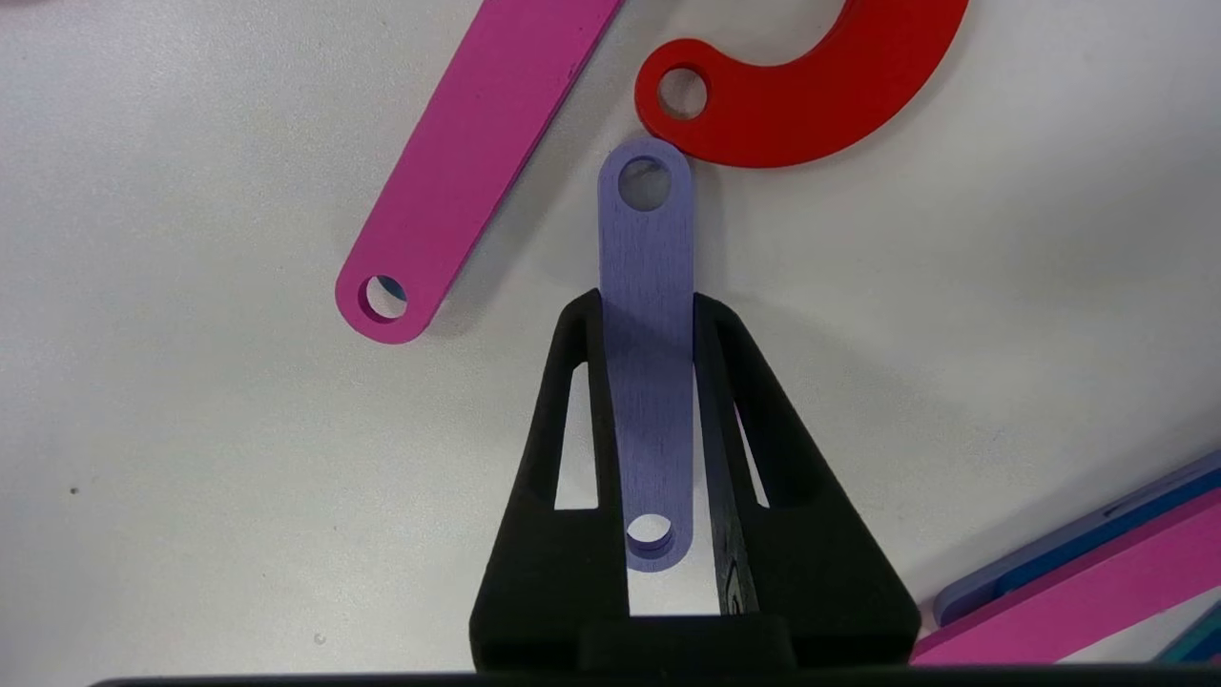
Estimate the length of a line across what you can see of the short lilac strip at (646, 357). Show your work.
Physical span ≈ 9.0 cm
Edges: (645, 135), (647, 572)
Apparent span = √((647 - 645)² + (572 - 135)²) = 437 px
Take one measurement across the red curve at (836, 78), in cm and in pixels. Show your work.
Physical span ≈ 5.4 cm
Edges: (644, 124), (945, 53)
Apparent span = √((945 - 644)² + (124 - 53)²) = 309 px
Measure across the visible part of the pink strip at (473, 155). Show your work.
Physical span ≈ 2.0 cm
Edges: (417, 122), (515, 180)
Apparent span = √((515 - 417)² + (180 - 122)²) = 114 px
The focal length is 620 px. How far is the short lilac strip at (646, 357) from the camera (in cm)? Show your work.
Depth = focal length × physical span / apparent span = 620 × 9.0 / 437 = 12.8 cm
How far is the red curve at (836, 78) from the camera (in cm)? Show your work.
Depth = focal length × physical span / apparent span = 620 × 5.4 / 309 = 10.8 cm
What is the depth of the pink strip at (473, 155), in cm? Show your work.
Depth = focal length × physical span / apparent span = 620 × 2.0 / 114 = 10.9 cm
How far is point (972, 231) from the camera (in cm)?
12.5
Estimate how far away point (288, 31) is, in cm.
11.8
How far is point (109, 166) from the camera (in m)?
0.13
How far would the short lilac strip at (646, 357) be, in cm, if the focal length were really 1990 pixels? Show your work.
Depth = focal length × physical span / apparent span = 1990 × 9.0 / 437 = 41.0 cm
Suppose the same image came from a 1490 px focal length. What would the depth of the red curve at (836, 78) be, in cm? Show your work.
Depth = focal length × physical span / apparent span = 1490 × 5.4 / 309 = 26.0 cm
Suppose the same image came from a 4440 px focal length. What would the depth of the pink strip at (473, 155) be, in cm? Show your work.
Depth = focal length × physical span / apparent span = 4440 × 2.0 / 114 = 77.9 cm
